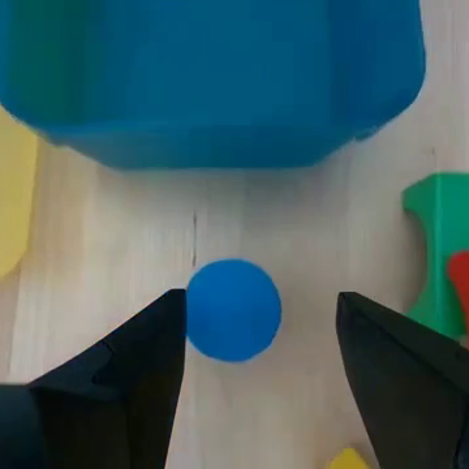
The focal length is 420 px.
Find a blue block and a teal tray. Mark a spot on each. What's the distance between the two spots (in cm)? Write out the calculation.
Blue block: at (233, 309), depth ≈ 11.5 cm
Teal tray: at (207, 78), depth ≈ 18.9 cm
Gap in the image plane ≈ 9.2 cm
Depth gap = 18.9 - 11.5 = 7.4 cm
Total distance = √(gap in the image plane² + depth gap²) = √(9.2² + 7.4²) = 11.8 cm
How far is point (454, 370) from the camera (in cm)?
6.5
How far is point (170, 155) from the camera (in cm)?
15.9
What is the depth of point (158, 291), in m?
0.179
